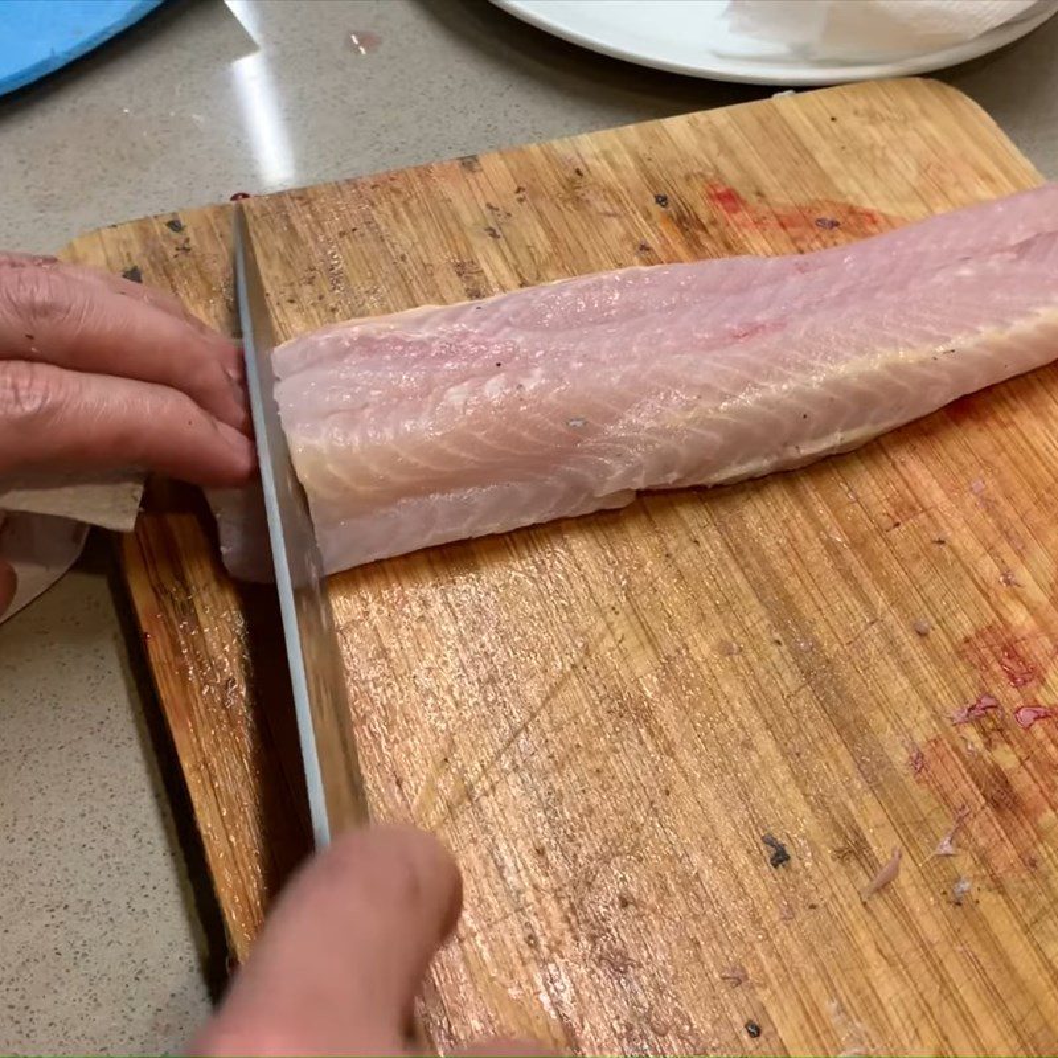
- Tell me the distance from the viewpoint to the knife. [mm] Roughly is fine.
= 427
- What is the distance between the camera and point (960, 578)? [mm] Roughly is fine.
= 473
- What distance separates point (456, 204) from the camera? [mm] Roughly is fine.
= 545
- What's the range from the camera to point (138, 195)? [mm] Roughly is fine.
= 600
